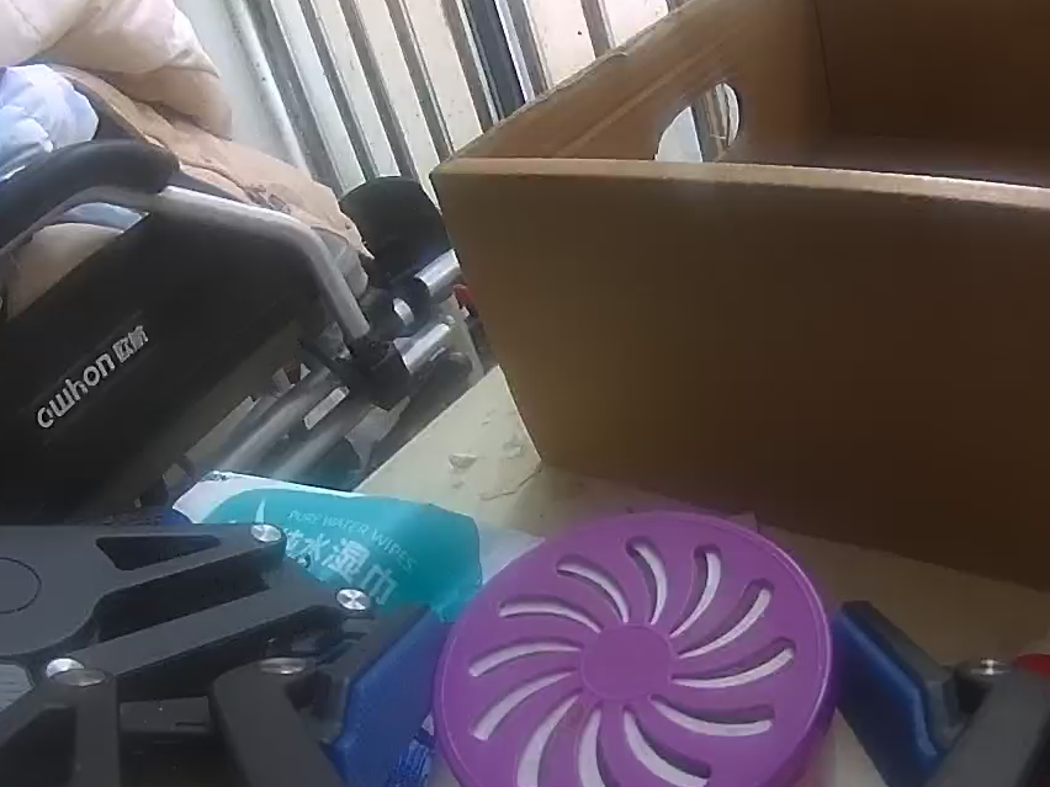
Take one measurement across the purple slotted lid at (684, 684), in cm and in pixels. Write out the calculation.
True size: about 5.0 cm
Edge pixels: (430, 710), (834, 670)
Size in pixels = sqrt((834 - 430)^2 + (710 - 670)^2) = 406 px
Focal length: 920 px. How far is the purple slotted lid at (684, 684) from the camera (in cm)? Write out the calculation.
Depth = focal length * true size / size in pixels = 920 * 5.0 / 406 = 11.3 cm
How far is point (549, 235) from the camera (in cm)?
27.3
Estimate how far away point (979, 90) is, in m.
0.450
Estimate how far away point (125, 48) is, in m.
0.622
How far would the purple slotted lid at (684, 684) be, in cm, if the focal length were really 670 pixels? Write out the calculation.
Depth = focal length * true size / size in pixels = 670 * 5.0 / 406 = 8.3 cm
